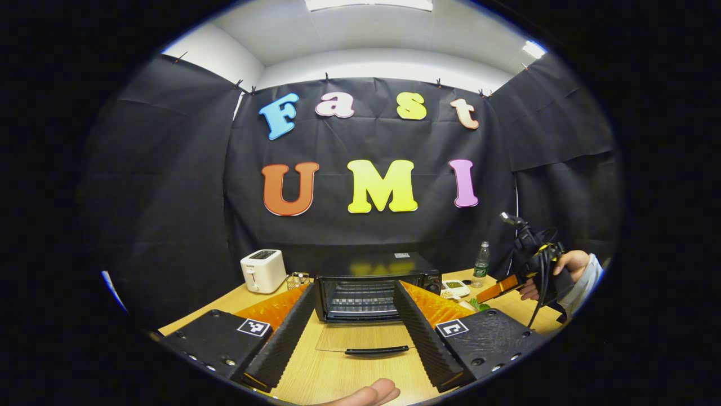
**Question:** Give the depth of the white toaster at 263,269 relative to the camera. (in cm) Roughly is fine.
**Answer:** 52 cm

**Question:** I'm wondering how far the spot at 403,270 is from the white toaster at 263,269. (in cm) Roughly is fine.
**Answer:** 46 cm

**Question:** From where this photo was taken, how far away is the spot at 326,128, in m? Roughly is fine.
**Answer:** 0.86 m

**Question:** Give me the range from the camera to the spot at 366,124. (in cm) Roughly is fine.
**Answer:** 87 cm

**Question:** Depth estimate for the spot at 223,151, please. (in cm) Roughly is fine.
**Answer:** 73 cm

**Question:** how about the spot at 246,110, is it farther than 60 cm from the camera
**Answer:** yes

